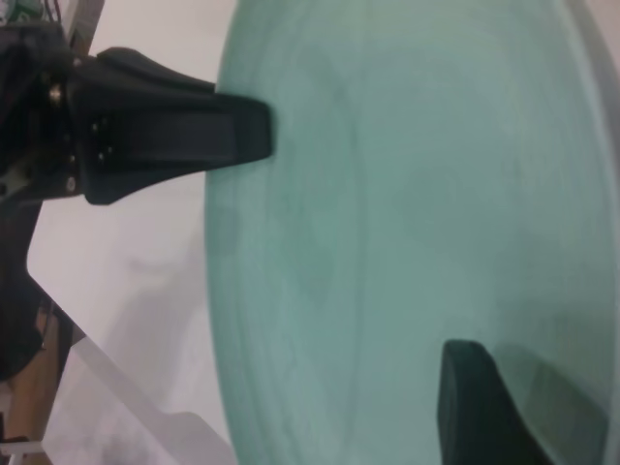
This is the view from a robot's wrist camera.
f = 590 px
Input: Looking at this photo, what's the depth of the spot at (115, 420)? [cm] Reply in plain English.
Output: From where the picture was taken, the spot at (115, 420) is about 121.4 cm away.
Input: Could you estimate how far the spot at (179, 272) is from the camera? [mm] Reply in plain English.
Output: In camera coordinates, the spot at (179, 272) has a depth of 531 mm.
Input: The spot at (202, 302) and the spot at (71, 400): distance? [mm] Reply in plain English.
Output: The estimated distance from the spot at (71, 400) to the spot at (202, 302) is 1017 mm.
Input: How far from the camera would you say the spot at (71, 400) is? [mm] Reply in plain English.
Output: The range from the camera to the spot at (71, 400) is 1356 mm.
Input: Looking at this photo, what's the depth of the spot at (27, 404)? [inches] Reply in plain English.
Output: From the lens, the spot at (27, 404) is about 81.9 in away.
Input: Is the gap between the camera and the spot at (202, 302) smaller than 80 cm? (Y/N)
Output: Y
